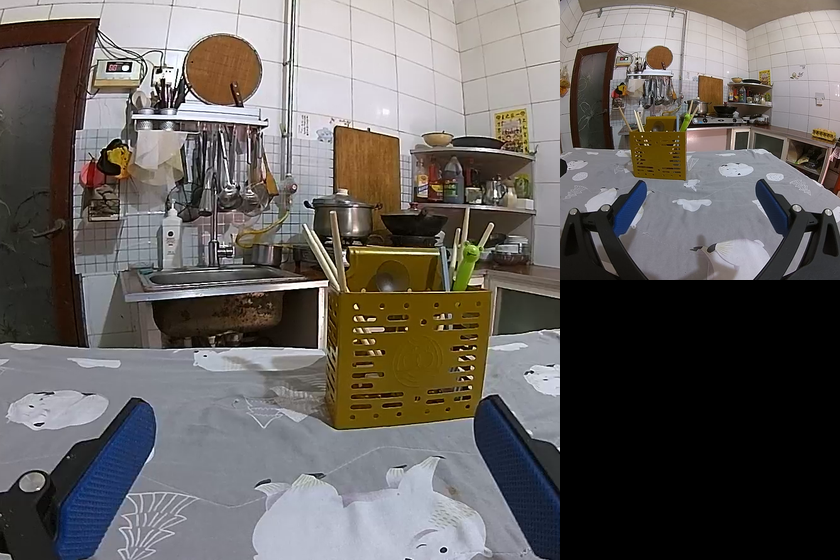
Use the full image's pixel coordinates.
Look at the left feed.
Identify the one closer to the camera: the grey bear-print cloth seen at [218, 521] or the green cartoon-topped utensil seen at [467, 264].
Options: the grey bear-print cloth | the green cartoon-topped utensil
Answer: the grey bear-print cloth
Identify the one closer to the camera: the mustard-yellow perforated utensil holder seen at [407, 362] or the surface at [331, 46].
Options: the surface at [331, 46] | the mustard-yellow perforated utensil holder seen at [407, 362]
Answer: the mustard-yellow perforated utensil holder seen at [407, 362]
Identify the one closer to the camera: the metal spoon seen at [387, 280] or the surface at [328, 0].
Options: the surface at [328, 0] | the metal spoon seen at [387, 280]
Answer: the metal spoon seen at [387, 280]
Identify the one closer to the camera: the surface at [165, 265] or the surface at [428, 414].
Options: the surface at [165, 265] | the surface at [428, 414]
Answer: the surface at [428, 414]
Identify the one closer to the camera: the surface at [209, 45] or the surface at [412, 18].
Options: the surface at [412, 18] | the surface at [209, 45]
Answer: the surface at [209, 45]
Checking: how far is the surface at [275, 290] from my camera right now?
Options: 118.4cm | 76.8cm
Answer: 118.4cm
